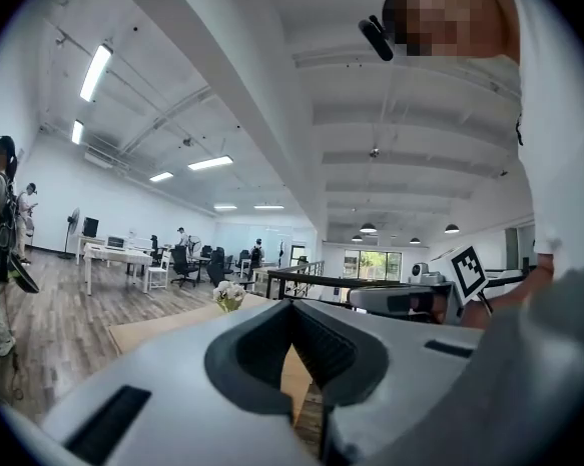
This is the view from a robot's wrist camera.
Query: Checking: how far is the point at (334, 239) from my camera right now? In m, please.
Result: 5.81
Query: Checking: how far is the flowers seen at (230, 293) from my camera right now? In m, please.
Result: 0.62
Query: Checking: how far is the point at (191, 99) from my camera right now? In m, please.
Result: 1.63
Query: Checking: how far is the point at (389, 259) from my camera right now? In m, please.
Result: 5.15
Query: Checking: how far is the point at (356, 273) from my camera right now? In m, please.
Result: 5.25
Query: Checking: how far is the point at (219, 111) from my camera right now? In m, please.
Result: 2.14
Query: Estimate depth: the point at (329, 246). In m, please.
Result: 5.61
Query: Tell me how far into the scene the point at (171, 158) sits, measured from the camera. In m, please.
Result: 3.48
